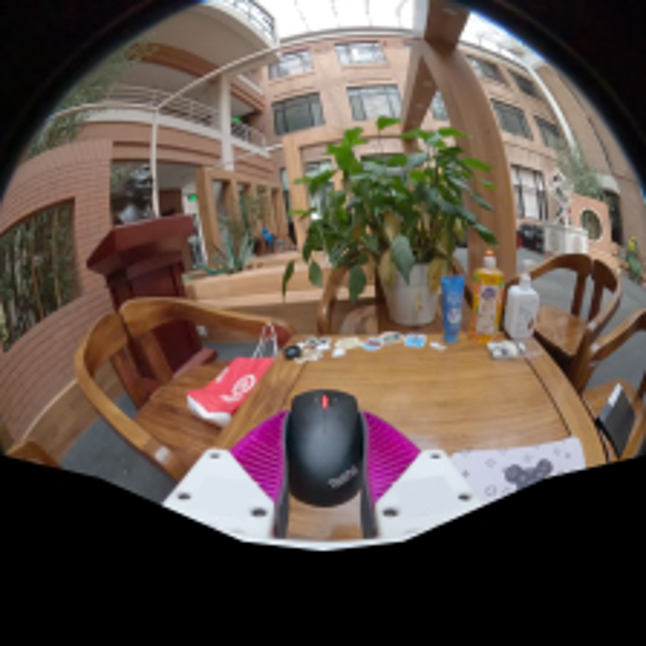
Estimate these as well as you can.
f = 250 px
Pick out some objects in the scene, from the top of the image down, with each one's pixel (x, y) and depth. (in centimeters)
1. green potted plant: [405, 217], 95.2 cm
2. wooden podium: [145, 258], 119.3 cm
3. orange soap bottle: [488, 284], 48.0 cm
4. blue tube: [451, 286], 51.9 cm
5. white pump bottle: [520, 318], 48.4 cm
6. wooden chair: [364, 318], 128.2 cm
7. small sticker: [387, 338], 63.5 cm
8. small sticker: [413, 341], 60.2 cm
9. small sticker: [373, 344], 61.4 cm
10. red bag: [220, 399], 67.5 cm
11. wooden chair: [162, 428], 62.8 cm

